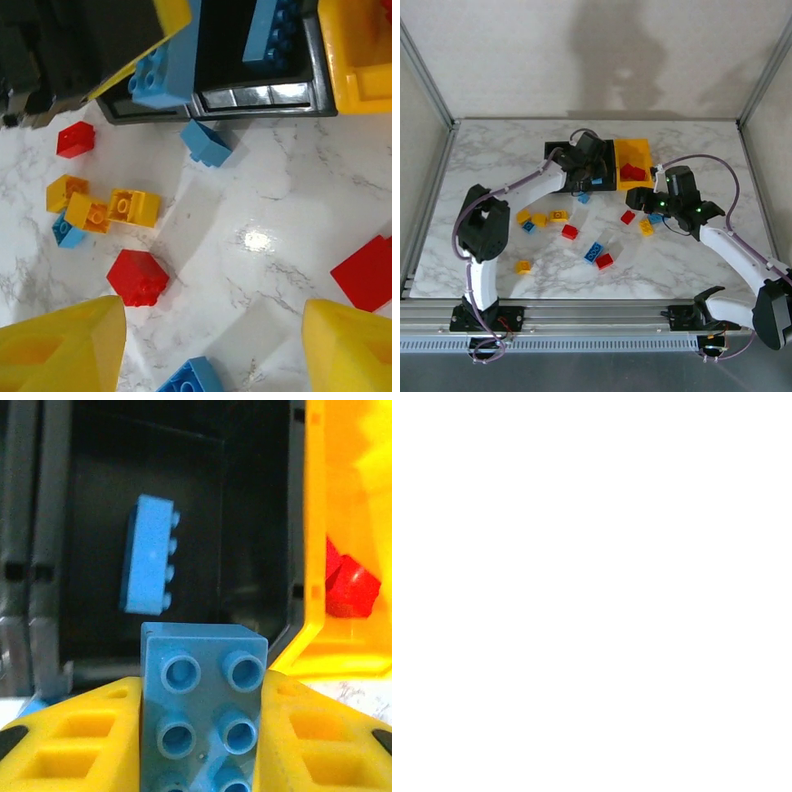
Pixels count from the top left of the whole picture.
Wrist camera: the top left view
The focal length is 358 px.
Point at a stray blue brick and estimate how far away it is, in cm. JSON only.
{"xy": [206, 143], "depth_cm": 28.4}
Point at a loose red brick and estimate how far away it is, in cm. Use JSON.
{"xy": [376, 272], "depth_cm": 20.4}
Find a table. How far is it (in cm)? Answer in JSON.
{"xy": [303, 212], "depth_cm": 25.5}
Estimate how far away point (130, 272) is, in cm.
30.1
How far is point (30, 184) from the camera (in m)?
0.514
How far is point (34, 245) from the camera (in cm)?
46.6
